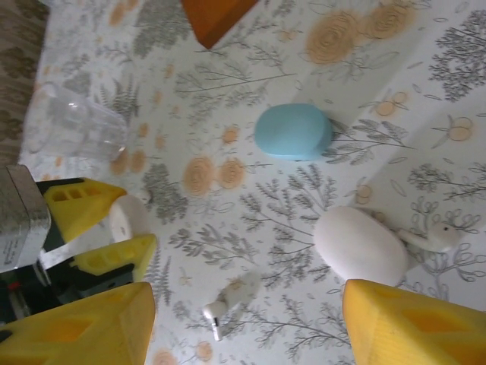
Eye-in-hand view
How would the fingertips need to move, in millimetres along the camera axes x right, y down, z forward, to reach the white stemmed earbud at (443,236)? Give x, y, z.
(113, -5, 76)

